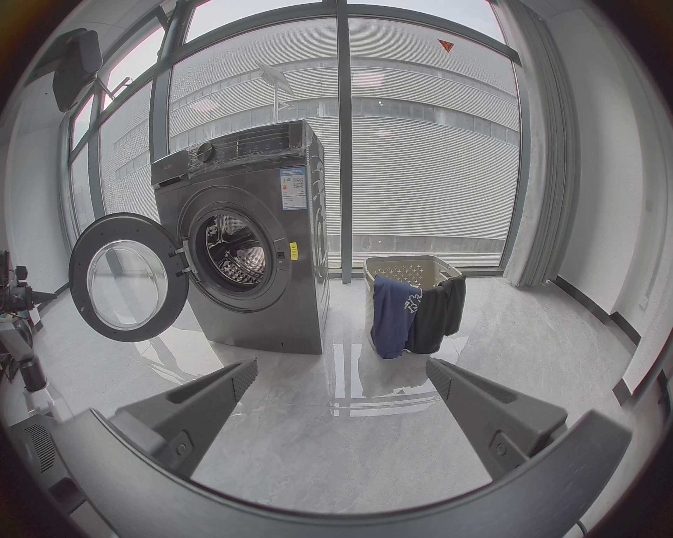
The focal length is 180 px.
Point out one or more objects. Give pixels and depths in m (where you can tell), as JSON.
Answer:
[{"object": "curtain", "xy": [546, 176]}, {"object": "basket", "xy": [413, 270], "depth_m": 0.849}]

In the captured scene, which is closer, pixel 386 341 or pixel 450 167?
pixel 386 341

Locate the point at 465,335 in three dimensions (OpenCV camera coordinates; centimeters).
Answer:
(65.4, 34.2, 78.0)

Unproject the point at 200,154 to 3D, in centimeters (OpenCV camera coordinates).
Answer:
(-39.0, -32.6, 39.2)

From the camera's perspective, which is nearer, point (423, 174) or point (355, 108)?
point (355, 108)

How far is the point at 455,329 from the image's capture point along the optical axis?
65.4 cm

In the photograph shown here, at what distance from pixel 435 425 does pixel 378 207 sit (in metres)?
1.228

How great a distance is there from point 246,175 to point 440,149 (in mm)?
1261

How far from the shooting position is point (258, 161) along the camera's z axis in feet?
1.351

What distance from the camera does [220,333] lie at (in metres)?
0.721

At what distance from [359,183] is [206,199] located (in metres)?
0.951

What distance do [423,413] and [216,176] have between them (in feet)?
3.252

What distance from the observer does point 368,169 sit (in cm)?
111.2

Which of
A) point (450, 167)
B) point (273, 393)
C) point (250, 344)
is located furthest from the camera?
point (450, 167)

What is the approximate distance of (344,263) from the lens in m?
1.234

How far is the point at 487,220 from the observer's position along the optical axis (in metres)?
1.215

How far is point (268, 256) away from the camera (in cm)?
54.4

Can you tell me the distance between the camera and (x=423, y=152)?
3.409 feet
